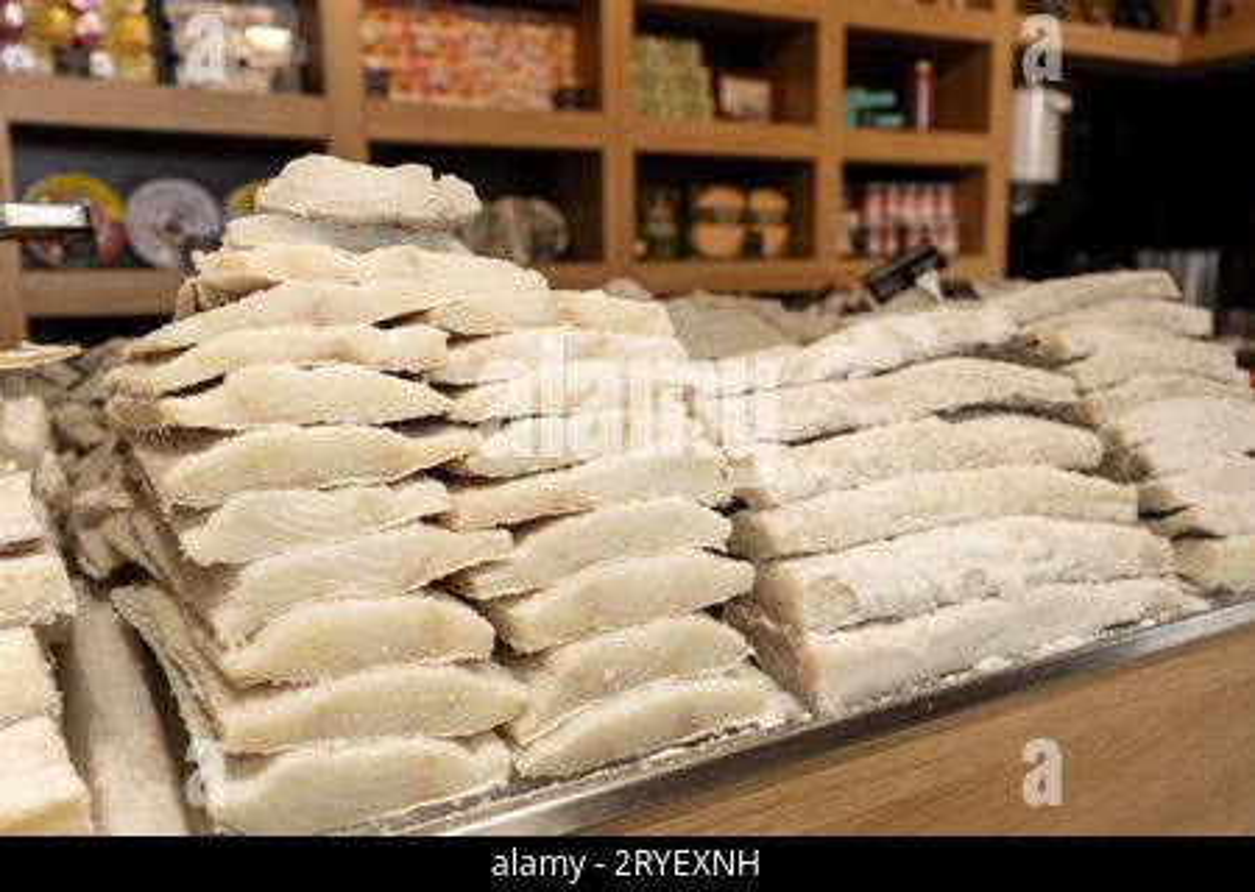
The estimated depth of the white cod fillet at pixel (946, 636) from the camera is 106.5 cm.
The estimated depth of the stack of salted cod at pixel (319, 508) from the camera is 91.3 cm.
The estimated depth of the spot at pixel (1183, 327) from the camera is 136.9 cm.
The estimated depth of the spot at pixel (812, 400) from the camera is 111.5 cm.
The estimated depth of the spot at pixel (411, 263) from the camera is 100.8 cm.
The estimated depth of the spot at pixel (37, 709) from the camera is 87.3 cm.
